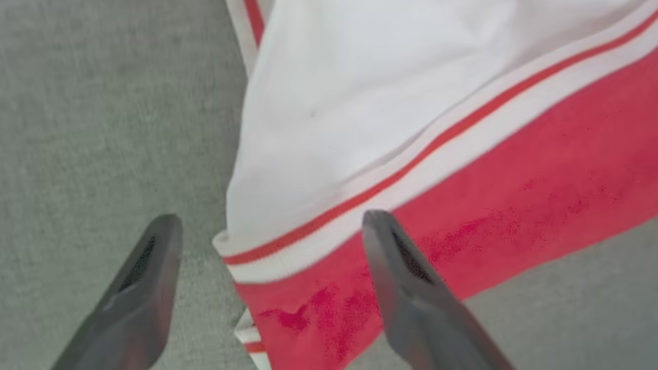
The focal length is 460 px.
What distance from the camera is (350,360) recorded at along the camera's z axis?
16.9 centimetres

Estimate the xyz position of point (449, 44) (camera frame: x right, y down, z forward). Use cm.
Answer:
(3.6, -4.2, 13.9)

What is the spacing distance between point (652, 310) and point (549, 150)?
10.5 cm

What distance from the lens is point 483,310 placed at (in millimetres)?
191

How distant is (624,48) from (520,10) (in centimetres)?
4.2

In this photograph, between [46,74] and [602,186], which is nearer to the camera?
[46,74]

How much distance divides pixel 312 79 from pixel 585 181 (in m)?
0.116

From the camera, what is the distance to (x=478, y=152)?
15.9 centimetres

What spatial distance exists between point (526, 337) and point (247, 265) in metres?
0.126

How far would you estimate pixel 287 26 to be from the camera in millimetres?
121

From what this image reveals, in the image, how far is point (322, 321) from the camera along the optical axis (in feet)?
0.524

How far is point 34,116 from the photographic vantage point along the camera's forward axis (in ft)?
0.402

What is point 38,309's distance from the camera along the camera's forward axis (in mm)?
135

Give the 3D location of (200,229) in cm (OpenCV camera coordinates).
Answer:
(-4.1, 1.4, 14.3)

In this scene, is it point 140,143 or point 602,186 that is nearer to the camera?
point 140,143

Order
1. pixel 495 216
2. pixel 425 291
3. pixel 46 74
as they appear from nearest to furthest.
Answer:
pixel 425 291
pixel 46 74
pixel 495 216

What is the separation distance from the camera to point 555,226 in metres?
0.185
